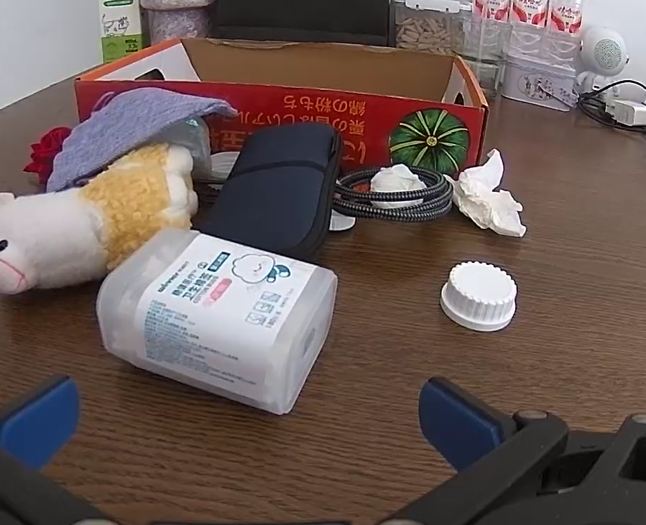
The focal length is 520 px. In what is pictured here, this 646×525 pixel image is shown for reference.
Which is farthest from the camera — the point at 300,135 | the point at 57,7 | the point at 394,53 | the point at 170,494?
the point at 57,7

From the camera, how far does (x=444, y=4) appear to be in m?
0.67

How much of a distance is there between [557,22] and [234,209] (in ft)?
2.23

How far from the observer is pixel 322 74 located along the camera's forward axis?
1.888ft

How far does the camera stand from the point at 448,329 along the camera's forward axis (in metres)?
0.26

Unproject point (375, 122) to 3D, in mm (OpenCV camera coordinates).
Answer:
(39, -101, 369)

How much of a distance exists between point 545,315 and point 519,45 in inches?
23.11

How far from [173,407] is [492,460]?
0.521 feet

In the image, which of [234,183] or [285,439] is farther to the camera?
[234,183]

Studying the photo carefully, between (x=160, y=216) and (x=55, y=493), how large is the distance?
20.4 centimetres

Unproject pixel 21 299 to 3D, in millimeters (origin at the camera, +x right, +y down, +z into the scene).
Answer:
(-165, 21, 254)

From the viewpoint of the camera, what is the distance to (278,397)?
191 millimetres

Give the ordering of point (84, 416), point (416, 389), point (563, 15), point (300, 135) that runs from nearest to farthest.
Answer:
point (84, 416), point (416, 389), point (300, 135), point (563, 15)

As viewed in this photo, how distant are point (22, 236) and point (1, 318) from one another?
4.8 centimetres

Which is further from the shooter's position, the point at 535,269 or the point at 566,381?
the point at 535,269

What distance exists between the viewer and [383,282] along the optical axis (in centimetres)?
29.2

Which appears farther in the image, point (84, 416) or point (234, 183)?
point (234, 183)

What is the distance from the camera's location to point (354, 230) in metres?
0.34

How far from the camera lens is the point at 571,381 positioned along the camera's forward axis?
0.23 m

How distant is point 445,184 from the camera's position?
1.107 ft

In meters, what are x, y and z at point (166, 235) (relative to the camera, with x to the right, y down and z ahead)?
(-0.071, -0.012, 0.231)

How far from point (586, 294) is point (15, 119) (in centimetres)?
61.6

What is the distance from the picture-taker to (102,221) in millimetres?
240
